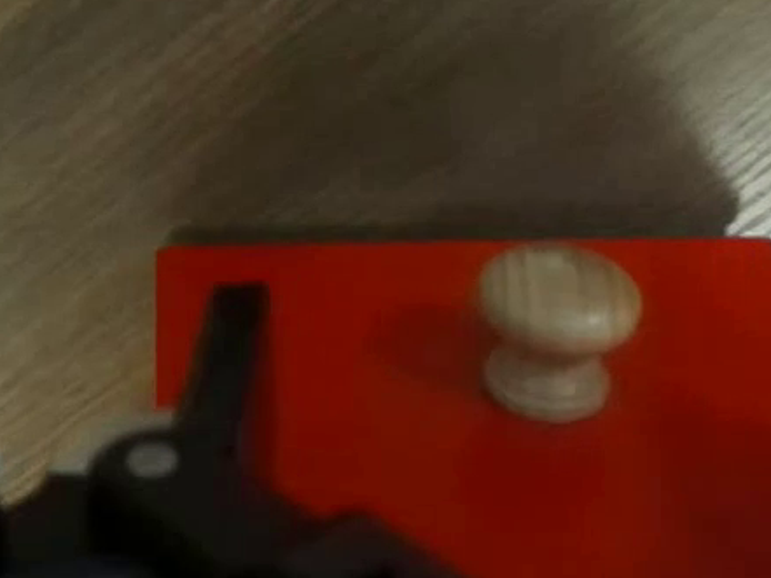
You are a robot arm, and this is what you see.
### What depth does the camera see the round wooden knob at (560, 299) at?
18 cm

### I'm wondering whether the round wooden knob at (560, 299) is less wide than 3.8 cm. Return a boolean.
True

